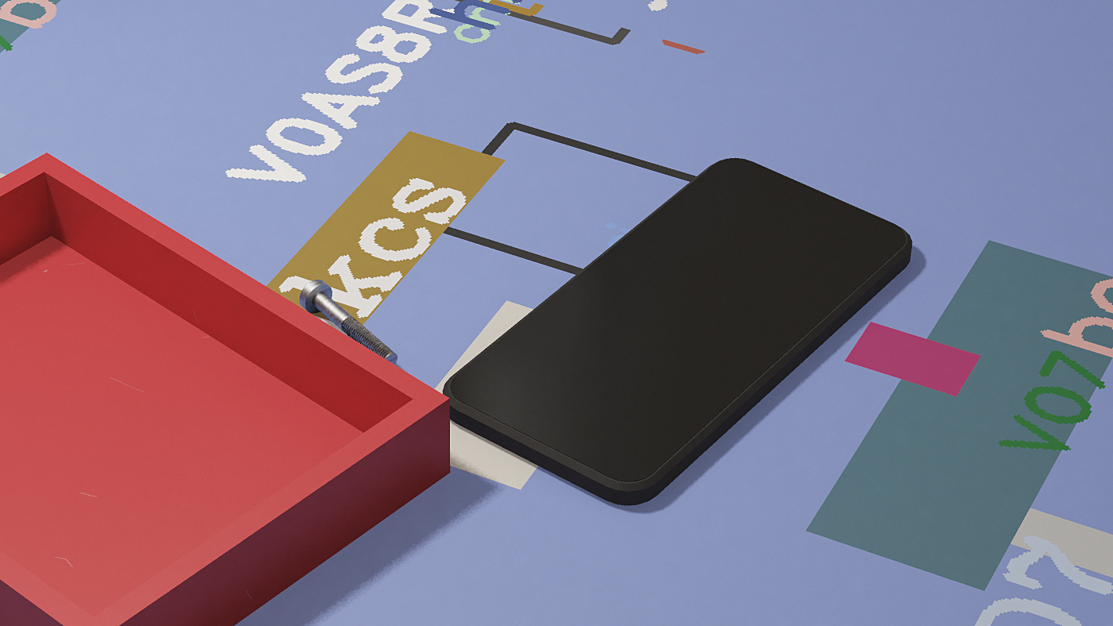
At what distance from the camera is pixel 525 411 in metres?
0.82

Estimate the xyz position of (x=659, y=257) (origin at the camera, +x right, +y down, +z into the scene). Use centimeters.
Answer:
(3.0, -1.6, 87.5)

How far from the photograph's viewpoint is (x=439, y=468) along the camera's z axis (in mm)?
808

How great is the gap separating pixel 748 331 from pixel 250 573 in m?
0.17

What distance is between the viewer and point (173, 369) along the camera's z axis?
2.756 feet

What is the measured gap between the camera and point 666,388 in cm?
82.9

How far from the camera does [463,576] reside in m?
0.78

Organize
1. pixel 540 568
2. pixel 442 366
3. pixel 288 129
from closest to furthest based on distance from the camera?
pixel 540 568 → pixel 442 366 → pixel 288 129

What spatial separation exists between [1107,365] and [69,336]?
29.2cm

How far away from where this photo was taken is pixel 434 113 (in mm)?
943

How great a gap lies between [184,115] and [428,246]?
10.1 centimetres

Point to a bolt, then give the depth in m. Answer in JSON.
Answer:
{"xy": [323, 303], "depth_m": 0.858}

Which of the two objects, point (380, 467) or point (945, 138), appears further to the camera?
point (945, 138)

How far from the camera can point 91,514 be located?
2.604 feet

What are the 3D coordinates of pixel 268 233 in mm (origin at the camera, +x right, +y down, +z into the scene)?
(-85, -23, 894)

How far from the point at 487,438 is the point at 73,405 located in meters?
0.11

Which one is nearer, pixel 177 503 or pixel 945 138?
pixel 177 503

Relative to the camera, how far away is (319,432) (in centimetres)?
82.0
